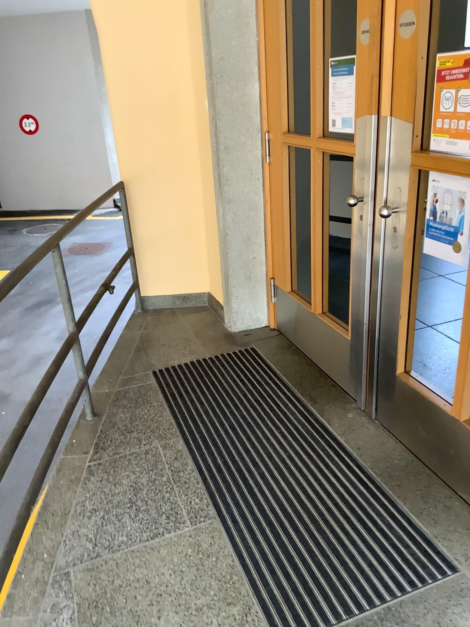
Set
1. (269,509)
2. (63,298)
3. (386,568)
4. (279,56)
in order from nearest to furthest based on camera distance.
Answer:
(386,568) → (269,509) → (63,298) → (279,56)

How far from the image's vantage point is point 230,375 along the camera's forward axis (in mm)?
2928

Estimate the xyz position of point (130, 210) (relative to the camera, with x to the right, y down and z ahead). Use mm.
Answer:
(-715, -659, 3592)

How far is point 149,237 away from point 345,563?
258cm

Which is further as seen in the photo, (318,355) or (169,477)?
(318,355)

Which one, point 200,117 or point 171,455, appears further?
point 200,117

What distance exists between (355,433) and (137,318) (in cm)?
189

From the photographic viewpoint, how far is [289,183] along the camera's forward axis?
2865 millimetres

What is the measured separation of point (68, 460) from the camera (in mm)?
2309

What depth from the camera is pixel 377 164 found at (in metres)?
2.01

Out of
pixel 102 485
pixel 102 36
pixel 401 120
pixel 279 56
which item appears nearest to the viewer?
pixel 401 120

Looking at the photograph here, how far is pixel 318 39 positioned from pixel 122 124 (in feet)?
5.07

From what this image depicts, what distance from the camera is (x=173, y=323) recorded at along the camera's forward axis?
3.62 meters

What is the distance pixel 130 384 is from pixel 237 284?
90cm

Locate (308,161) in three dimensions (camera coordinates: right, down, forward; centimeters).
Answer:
(36, -71, 256)

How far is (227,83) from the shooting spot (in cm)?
287

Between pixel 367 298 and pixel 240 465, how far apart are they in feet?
2.94

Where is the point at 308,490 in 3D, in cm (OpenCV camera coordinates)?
(29, 72, 206)

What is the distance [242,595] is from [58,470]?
101 centimetres

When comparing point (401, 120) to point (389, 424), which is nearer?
point (401, 120)

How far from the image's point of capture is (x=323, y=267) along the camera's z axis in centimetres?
267

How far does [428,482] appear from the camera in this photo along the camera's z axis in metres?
2.04

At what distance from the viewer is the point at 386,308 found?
7.06 ft
